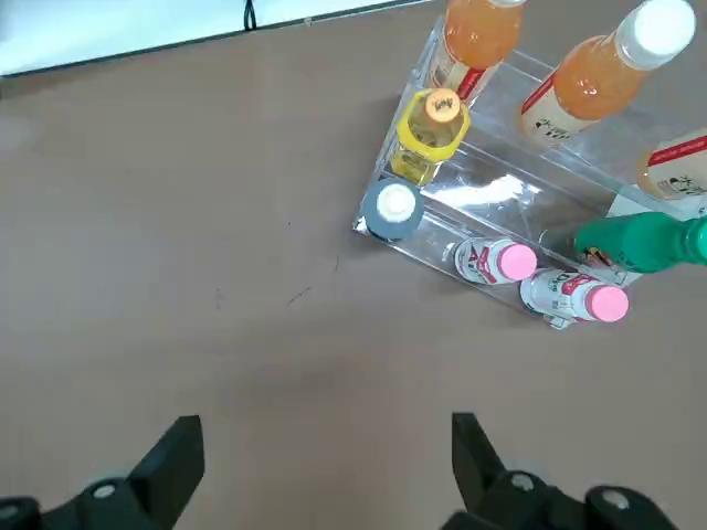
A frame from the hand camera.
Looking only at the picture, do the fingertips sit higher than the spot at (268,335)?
no

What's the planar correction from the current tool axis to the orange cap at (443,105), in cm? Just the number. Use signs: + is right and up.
(8.0, 16.3)

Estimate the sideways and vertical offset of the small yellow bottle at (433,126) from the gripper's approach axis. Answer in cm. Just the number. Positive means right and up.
(7.4, 14.8)

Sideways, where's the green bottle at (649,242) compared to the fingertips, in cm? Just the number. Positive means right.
29.9

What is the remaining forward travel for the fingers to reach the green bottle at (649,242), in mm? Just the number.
273

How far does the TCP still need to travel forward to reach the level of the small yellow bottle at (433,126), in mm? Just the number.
223

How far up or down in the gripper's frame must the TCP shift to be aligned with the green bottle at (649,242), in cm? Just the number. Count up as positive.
4.8

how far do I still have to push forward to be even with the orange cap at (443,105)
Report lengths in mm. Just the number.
212

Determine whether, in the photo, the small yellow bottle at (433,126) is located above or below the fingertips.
above

